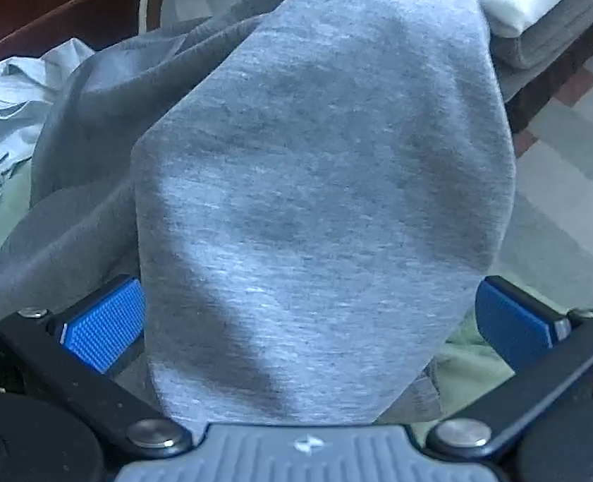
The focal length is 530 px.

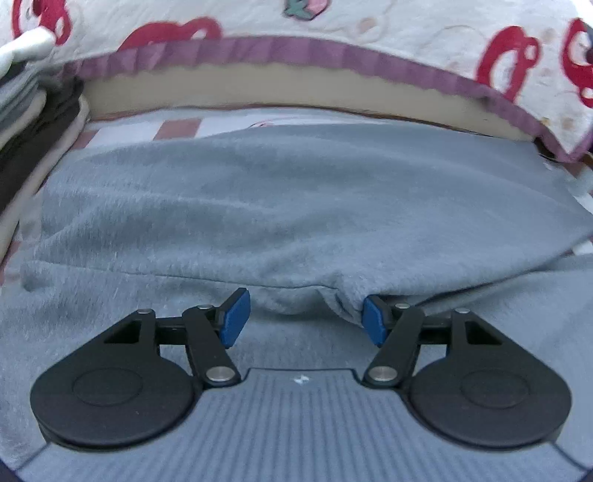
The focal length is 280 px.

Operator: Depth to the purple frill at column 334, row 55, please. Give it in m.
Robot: 0.393m.
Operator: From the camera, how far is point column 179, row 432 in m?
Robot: 0.043m.
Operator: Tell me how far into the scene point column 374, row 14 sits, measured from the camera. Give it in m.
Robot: 0.337m.
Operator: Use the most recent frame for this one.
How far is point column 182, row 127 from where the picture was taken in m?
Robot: 0.433m.
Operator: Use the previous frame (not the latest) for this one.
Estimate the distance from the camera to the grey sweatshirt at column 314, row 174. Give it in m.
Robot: 0.194m.
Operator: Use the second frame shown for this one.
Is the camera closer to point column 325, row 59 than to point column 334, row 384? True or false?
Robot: False.
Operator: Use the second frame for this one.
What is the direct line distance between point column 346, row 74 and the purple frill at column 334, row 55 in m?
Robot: 0.041m.
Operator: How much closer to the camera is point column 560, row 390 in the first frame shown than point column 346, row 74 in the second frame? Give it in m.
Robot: 0.349m.
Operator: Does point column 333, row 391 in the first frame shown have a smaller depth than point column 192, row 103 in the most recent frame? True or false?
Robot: True.
